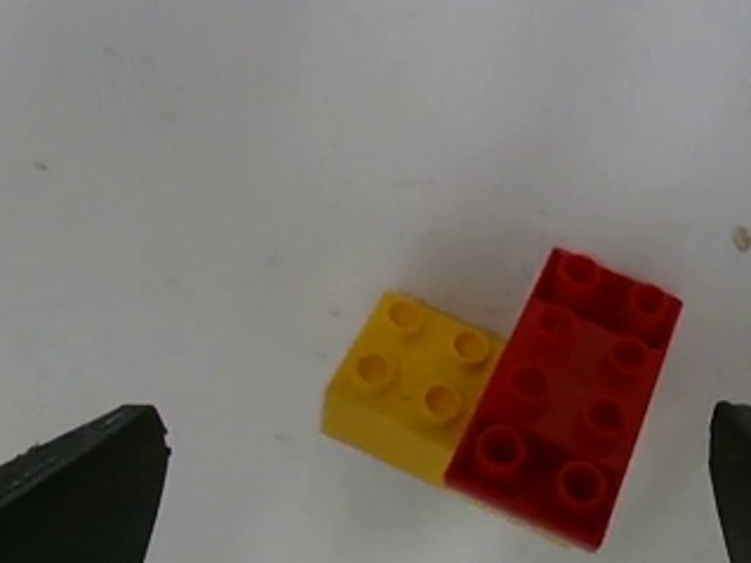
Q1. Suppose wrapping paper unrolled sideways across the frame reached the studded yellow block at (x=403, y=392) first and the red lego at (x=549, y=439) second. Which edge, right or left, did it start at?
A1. Left.

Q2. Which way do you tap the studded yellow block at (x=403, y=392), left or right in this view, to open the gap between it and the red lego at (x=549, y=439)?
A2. Left.

